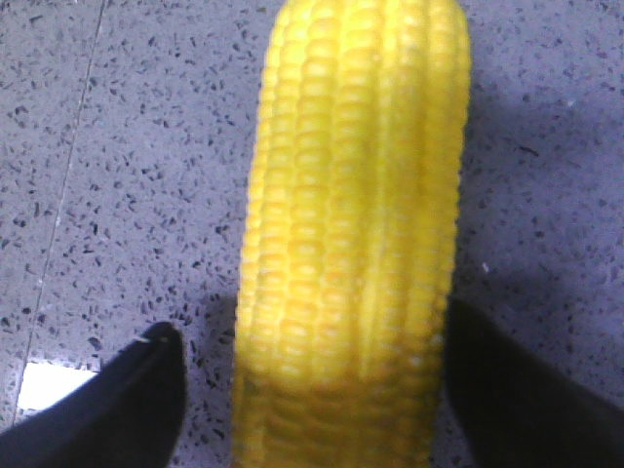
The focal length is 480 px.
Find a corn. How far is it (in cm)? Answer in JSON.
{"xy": [347, 255], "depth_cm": 9.8}
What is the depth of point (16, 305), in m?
0.14
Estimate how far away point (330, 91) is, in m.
0.10
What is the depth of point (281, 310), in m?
0.10
